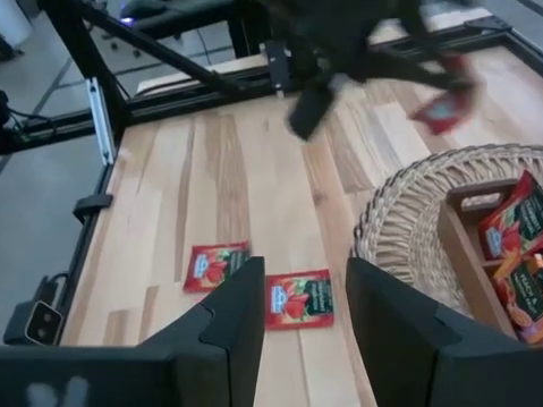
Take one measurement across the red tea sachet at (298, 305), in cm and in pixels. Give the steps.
Real span ≈ 6.0 cm
Edges: (296, 274), (300, 327)
Span in pixels = √((300 − 296)² + (327 − 274)²) = 53 px
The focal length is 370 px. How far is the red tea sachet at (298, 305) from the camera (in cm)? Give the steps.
Distance = focal length × real span / span in pixels = 370 × 6.0 / 53 = 41.9 cm
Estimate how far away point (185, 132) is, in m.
0.666
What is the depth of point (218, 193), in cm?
53.9
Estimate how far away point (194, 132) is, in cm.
66.0
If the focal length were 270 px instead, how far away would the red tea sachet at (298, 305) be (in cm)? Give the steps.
Distance = focal length × real span / span in pixels = 270 × 6.0 / 53 = 30.6 cm
